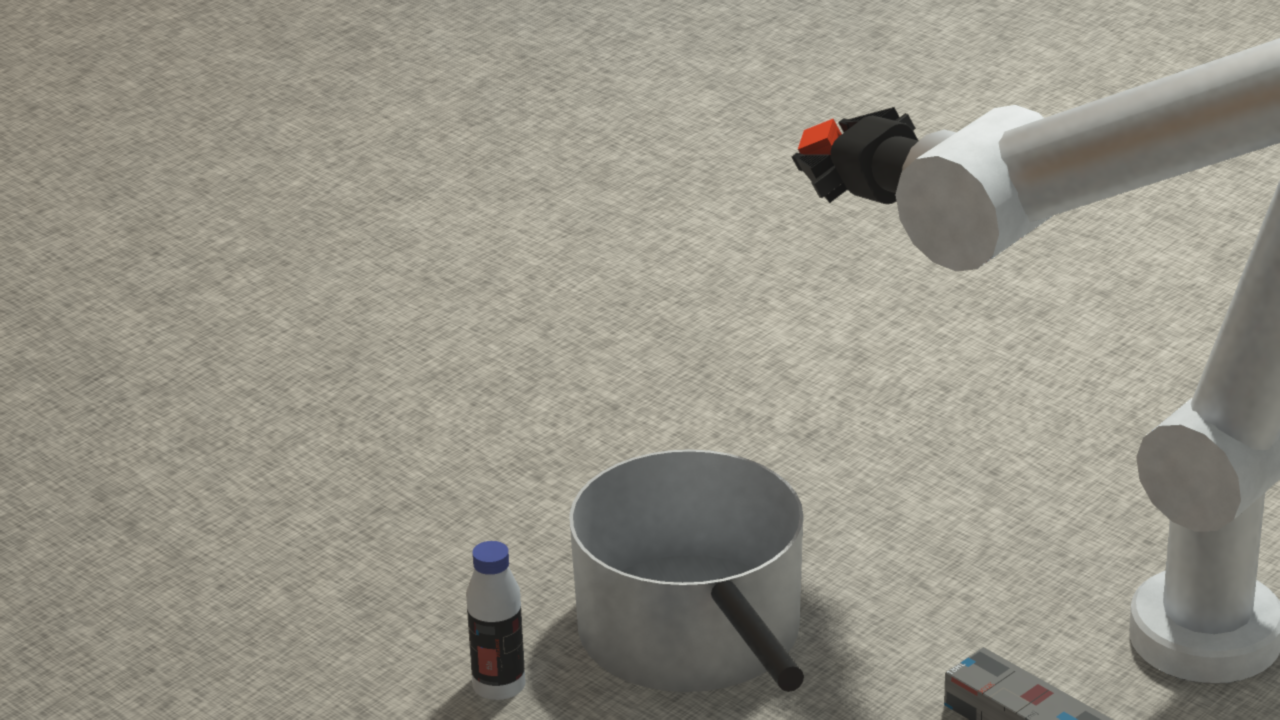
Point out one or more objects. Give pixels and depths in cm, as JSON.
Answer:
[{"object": "block", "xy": [819, 138], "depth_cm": 265.9}, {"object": "pot", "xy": [685, 542], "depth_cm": 274.0}]

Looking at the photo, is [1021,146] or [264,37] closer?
[1021,146]

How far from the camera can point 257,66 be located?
11.826 feet

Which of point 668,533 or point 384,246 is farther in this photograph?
point 384,246

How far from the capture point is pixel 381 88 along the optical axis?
3.55m

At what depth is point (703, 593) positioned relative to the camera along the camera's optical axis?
253.0 cm

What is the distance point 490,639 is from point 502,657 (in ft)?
0.07

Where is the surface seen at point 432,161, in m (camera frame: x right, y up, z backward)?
(-0.231, 0.221, -3.395)

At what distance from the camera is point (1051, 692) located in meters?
2.52

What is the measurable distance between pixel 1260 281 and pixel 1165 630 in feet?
1.18

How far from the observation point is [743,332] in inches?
121.01

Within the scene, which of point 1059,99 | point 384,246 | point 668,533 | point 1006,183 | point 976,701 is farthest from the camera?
point 1059,99

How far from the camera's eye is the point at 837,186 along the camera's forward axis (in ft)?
8.53

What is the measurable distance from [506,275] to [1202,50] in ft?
3.06

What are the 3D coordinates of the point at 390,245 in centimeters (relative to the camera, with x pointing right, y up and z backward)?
(-26.5, 12.2, -324.0)

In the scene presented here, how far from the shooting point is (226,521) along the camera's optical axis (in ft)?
9.24

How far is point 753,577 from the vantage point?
254.1cm

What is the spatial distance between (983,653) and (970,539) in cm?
21.7
